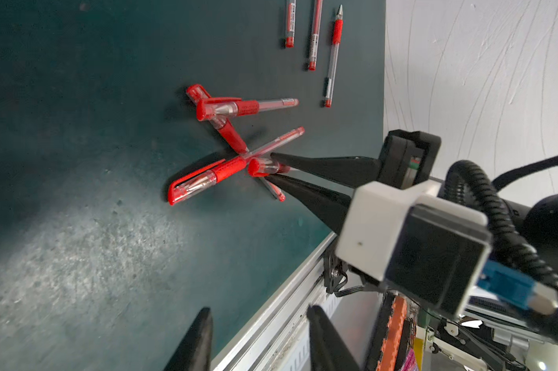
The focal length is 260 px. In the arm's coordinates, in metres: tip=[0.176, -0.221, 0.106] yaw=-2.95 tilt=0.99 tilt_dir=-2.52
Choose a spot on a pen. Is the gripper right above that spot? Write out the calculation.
Pen: at (338, 19)
Spot straight below the gripper: (122, 256)
Error right in the picture ≈ 0.303 m
Error up in the picture ≈ 0.218 m
Picture right, in the arm's axes = (cos(yaw), sin(yaw)) = (cos(-2.95), sin(-2.95)) = (-0.982, -0.190)
Picture up, in the arm's axes = (-sin(yaw), cos(yaw)) = (0.190, -0.982)
Move = error right × picture right + error up × picture up = 0.303 × (-0.982, -0.190) + 0.218 × (0.190, -0.982) = (-0.256, -0.272) m
Target = tip + move = (0.176, -0.221) + (-0.256, -0.272) = (-0.080, -0.493) m
Distance to move = √((-0.256)² + (-0.272)²) = 0.374 m
Lined up (within 0.02 m)? 0.374 ≥ 0.02, so no
